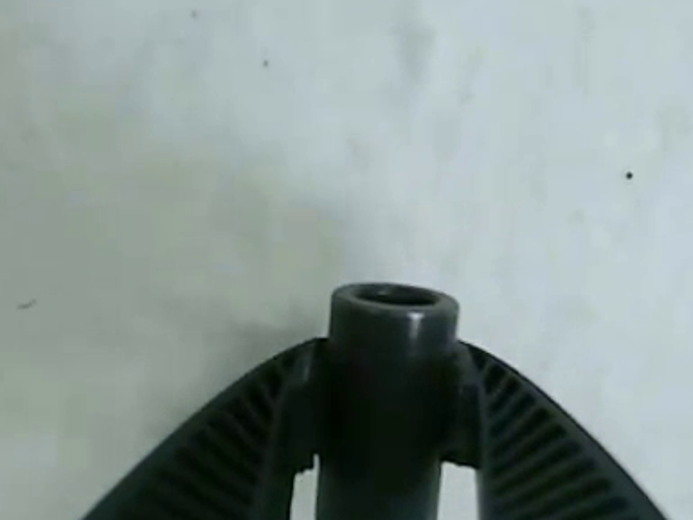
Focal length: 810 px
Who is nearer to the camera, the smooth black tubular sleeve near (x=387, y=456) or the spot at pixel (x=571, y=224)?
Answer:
smooth black tubular sleeve near (x=387, y=456)
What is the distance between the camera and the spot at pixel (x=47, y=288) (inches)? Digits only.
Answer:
5.6
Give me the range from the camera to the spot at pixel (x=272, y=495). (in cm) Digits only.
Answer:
10.2
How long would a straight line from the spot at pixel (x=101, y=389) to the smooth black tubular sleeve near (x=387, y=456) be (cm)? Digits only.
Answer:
5.4
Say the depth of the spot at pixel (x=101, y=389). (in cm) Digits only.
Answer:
14.5
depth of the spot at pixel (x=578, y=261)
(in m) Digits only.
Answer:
0.145
